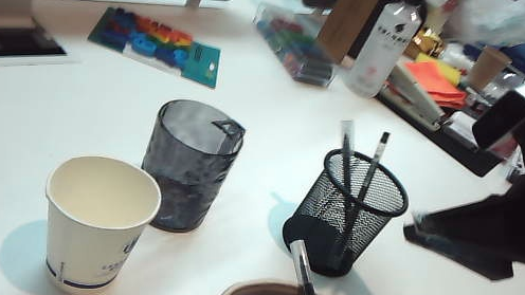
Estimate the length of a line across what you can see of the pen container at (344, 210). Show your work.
Physical size ≈ 7.6 cm
Edge pixels: (312, 186), (372, 239)
Apparent size = sqrt((372 - 312)^2 + (239 - 186)^2) = 80 px
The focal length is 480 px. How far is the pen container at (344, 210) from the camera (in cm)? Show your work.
Depth = focal length * physical size / apparent size = 480 * 7.6 / 80 = 45.6 cm
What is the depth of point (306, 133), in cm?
69.1
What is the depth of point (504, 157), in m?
0.93
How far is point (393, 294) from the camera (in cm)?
50.4
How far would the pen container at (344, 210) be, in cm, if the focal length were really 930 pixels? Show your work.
Depth = focal length * physical size / apparent size = 930 * 7.6 / 80 = 88.3 cm
